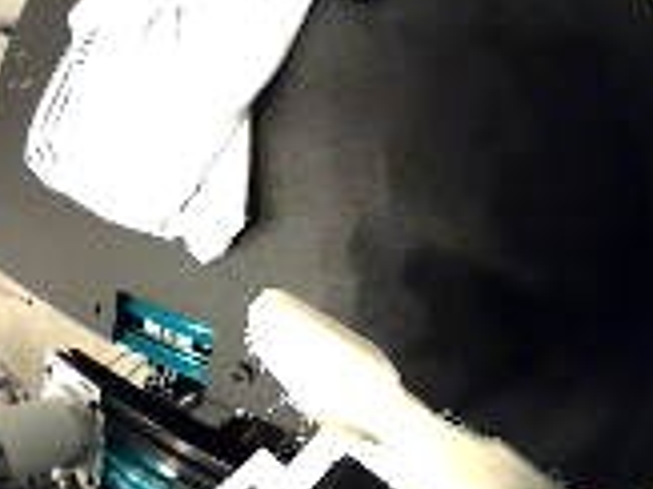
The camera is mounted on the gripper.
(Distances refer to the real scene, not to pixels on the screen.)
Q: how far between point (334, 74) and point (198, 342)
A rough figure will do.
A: Around 190 millimeters
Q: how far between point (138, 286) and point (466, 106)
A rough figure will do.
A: Around 231 millimeters
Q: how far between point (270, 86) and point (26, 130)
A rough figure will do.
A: Around 365 millimeters
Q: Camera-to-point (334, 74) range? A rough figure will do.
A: Around 165 millimeters
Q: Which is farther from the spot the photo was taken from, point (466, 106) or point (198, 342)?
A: Point (198, 342)
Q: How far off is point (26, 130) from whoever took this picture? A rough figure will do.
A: Around 250 millimeters
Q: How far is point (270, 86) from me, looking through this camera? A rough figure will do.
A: Around 173 millimeters
